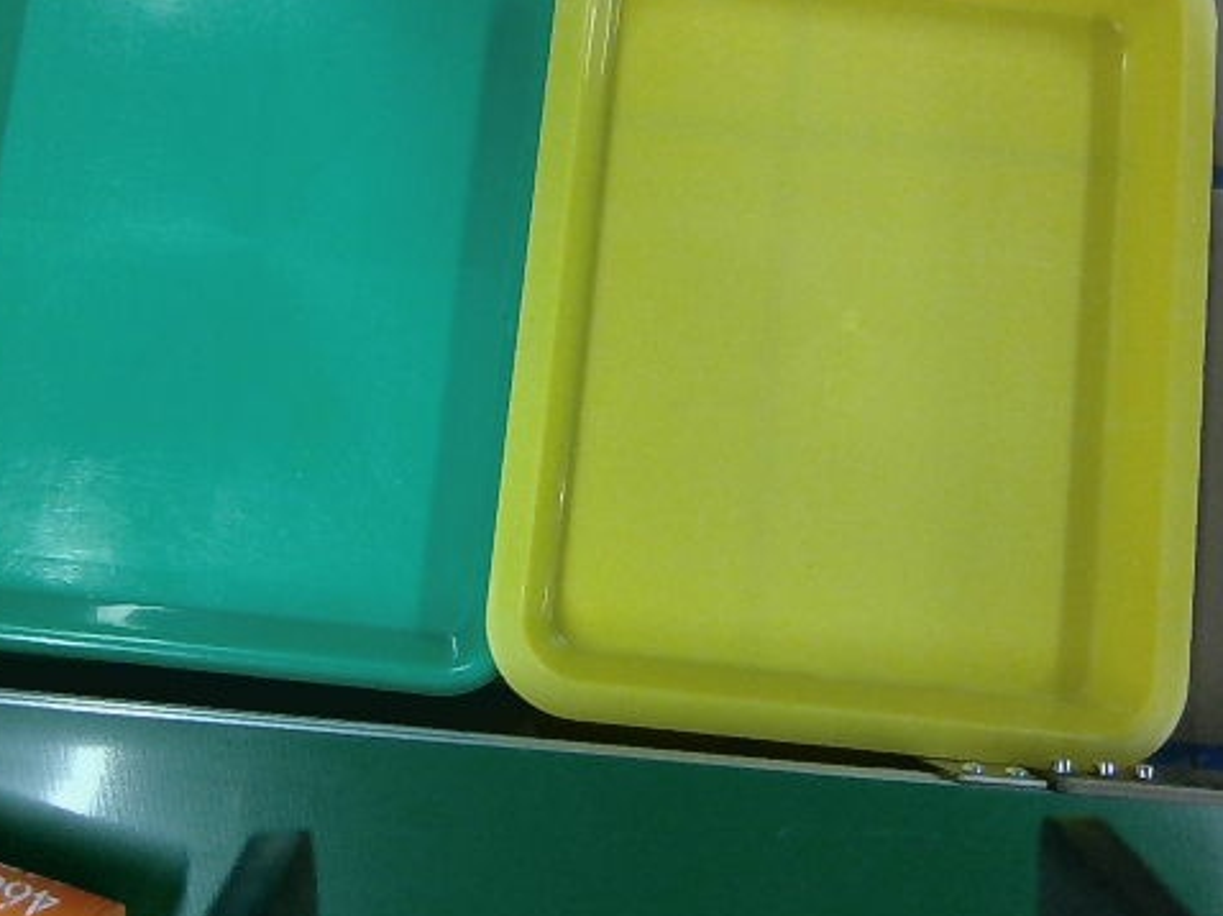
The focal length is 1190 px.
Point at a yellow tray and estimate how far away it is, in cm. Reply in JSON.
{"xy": [858, 410], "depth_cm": 47.6}
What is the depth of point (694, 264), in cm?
48.1
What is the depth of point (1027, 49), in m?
0.496
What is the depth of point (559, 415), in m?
0.458
